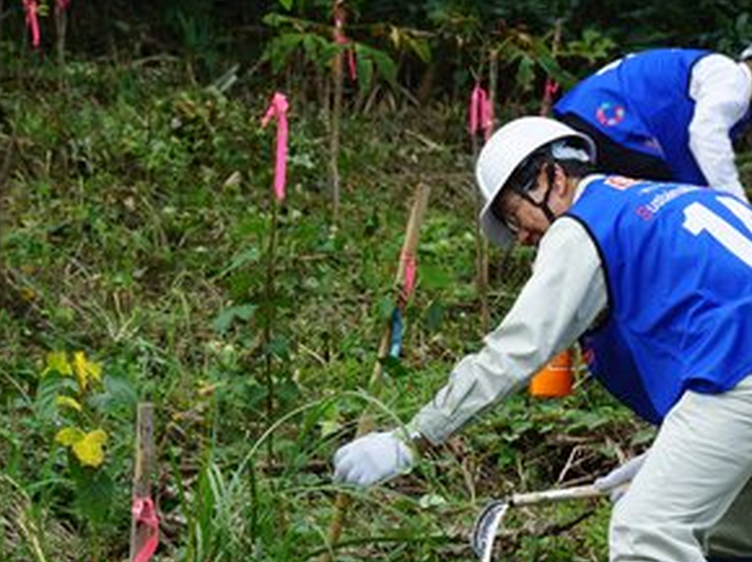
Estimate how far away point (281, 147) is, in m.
4.95
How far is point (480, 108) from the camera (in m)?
7.24
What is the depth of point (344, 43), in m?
6.79
